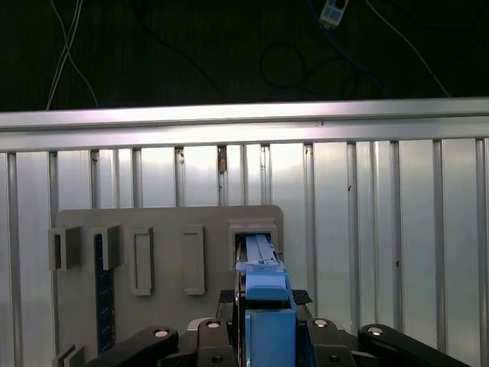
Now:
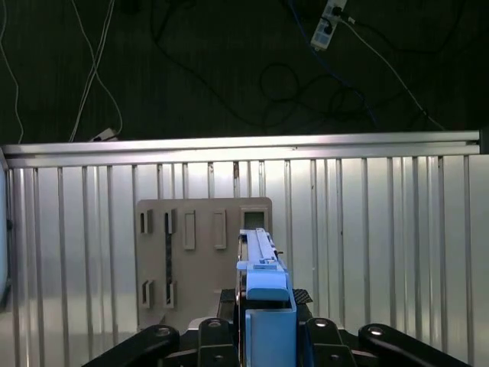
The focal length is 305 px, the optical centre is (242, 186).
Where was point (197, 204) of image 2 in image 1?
[156, 217]
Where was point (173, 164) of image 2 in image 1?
[116, 149]
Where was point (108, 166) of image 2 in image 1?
[10, 153]
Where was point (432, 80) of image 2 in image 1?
[462, 63]
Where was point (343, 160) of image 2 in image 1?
[401, 143]
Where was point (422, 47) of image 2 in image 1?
[450, 24]
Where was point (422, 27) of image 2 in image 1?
[450, 0]
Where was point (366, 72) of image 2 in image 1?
[384, 53]
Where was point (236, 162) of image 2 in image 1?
[222, 146]
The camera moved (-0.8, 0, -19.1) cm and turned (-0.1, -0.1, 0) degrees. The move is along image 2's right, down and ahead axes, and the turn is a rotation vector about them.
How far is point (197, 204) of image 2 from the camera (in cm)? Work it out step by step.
In image 1: (156, 217)
Lens distortion: small
With the camera's turn undone = (156, 217) rotated by (0.1, 0.1, 0) degrees = (157, 216)
Parallax in x = 157 - 197 = -40 px
Pixels from centre = 157 - 242 = -85 px
Depth = (focal length * move right - pixels from centre * move ahead) / parallax = (305 * (-0.8) - (-85) * (-19.1)) / (-40) = (-244 - 1623.5) / (-40) = -1867.5 / (-40) = 46.7 cm
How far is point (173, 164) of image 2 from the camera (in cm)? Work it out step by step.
In image 1: (116, 149)
Lens distortion: small
With the camera's turn undone = (116, 149) rotated by (0.1, 0.1, 0) degrees = (117, 148)
Parallax in x = 117 - 173 = -56 px
Pixels from centre = 117 - 242 = -125 px
Depth = (focal length * move right - pixels from centre * move ahead) / parallax = (305 * (-0.8) - (-125) * (-19.1)) / (-56) = (-244 - 2387.5) / (-56) = -2631.5 / (-56) = 47.0 cm
